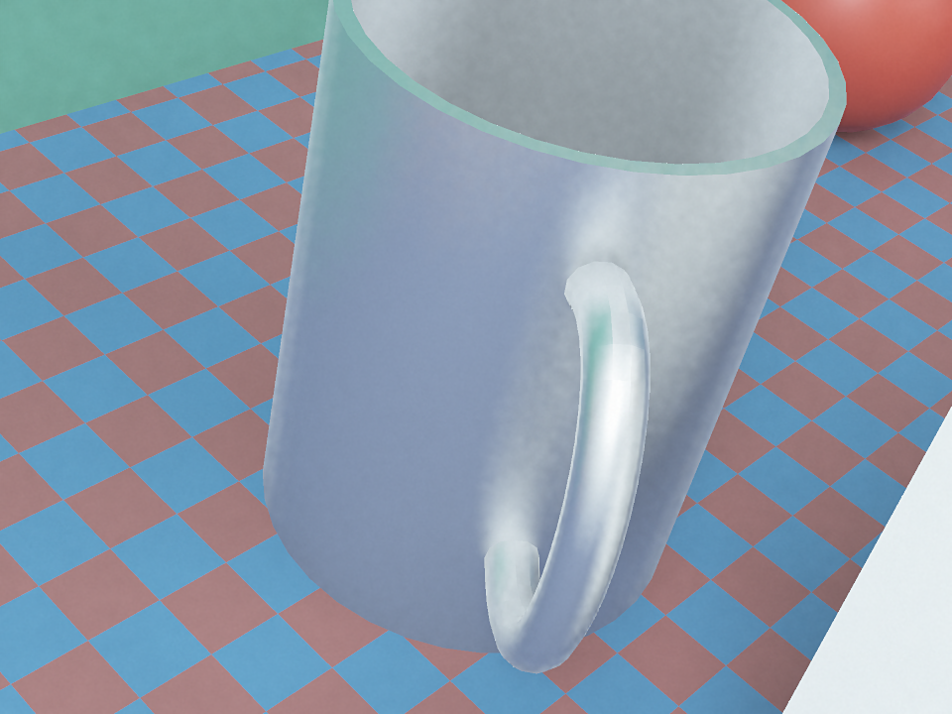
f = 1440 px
Is the point at (x=540, y=41) farther from the camera than the mug near (x=495, y=283), or is it the other way around? Reply in plain English.
The point at (x=540, y=41), I'd say.
How much more remote from the camera is the point at (x=691, y=505) than the point at (x=527, y=146) (m)? Reply in plain English.
Roughly 0.114 metres farther from the camera.
distance from camera to the point at (x=287, y=316) (m)? Reply in plain English.
Estimated at 0.273 metres.
How far off is the mug near (x=495, y=283) from the point at (x=287, y=316) (m)? Reply in plain English.
Looks like 0.063 metres.
How far is the point at (x=503, y=251) from where the picture was taken (m)? Reply in plain English.
That's 0.219 metres.
